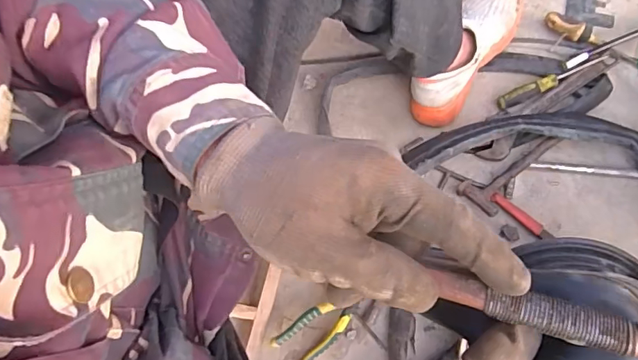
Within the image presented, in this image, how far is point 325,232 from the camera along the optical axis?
0.227m

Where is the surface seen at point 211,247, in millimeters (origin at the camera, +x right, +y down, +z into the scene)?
(-76, 50, 369)

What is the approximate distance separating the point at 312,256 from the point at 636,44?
792 millimetres

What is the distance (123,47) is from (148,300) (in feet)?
0.605

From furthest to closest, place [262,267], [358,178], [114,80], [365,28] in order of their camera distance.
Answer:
[262,267] > [365,28] > [114,80] > [358,178]

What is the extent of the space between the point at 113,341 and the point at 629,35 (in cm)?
84.4

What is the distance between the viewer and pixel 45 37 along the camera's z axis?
298 mm

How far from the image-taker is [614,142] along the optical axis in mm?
703

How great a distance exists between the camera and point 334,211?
0.230m

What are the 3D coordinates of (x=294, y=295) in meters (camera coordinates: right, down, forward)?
(-0.036, 0.185, 0.781)

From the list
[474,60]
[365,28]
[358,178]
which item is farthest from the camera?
[474,60]

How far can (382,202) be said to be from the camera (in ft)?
0.757

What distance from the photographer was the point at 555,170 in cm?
74.3

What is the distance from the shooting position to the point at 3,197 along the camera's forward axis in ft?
0.623

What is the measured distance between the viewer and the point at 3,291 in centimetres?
19.7

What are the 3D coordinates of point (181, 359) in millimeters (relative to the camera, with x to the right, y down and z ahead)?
(-91, 122, 340)

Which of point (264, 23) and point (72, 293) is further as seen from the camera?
point (264, 23)

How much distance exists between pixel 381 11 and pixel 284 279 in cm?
44.2

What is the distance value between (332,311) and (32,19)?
577 millimetres

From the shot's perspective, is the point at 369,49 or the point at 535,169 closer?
the point at 535,169

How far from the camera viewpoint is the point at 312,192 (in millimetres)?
231

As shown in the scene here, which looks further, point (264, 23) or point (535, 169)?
point (535, 169)

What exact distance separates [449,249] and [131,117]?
0.183 metres
